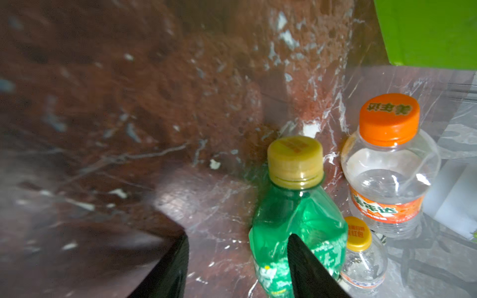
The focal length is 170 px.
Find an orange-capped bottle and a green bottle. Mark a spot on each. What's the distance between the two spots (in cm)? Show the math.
Orange-capped bottle: pixel (390, 154), depth ≈ 11.6 cm
Green bottle: pixel (297, 209), depth ≈ 9.6 cm
Offset in the image plane ≈ 7.7 cm
Depth offset = 11.6 - 9.6 = 2.0 cm
Distance = √(offset in the image plane² + depth offset²) = √(7.7² + 2.0²) = 8.0 cm
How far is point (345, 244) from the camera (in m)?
0.112
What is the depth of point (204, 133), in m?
0.079
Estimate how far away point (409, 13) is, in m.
0.107
